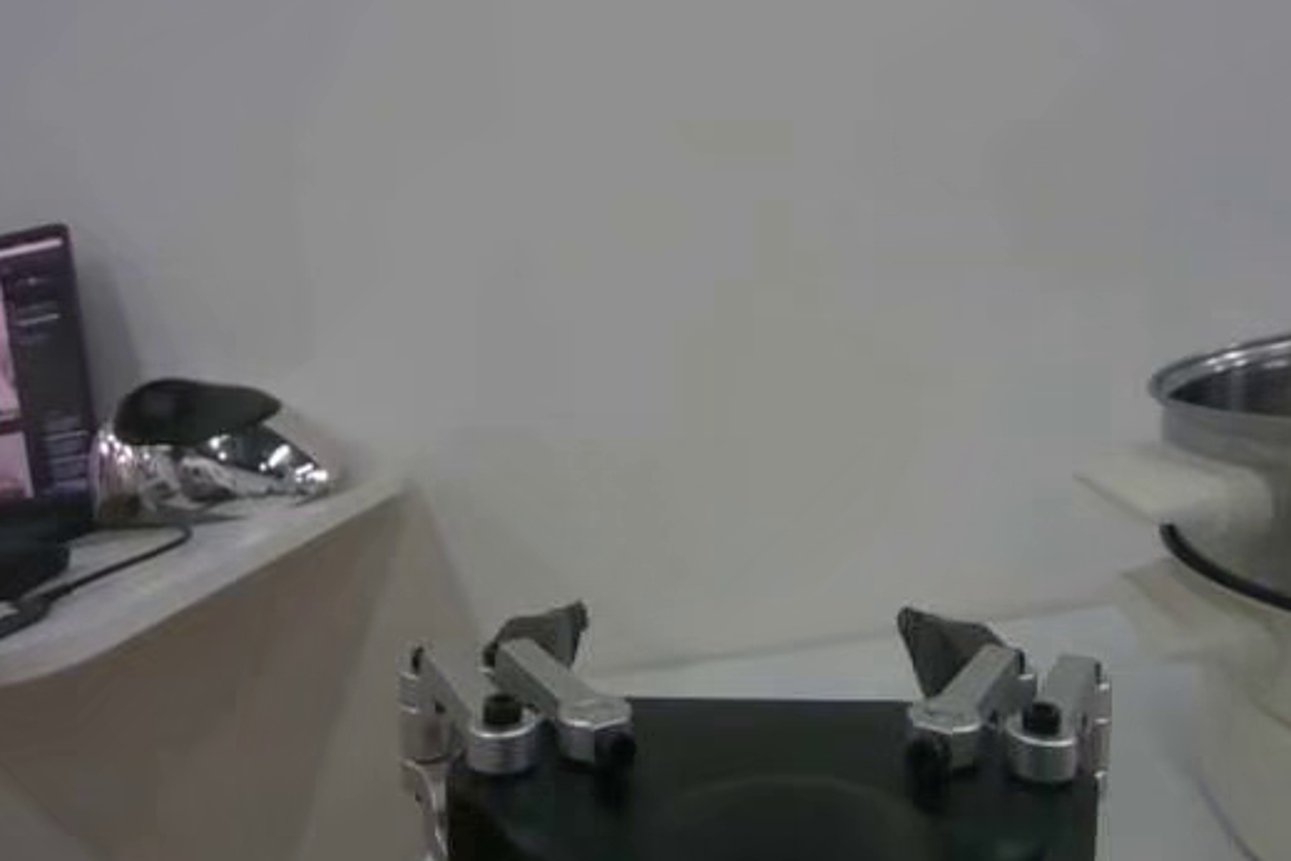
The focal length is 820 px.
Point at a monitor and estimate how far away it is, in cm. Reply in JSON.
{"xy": [3, 369], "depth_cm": 76.4}
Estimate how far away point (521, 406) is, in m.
0.729
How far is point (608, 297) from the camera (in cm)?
70.5
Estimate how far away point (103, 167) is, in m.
0.752
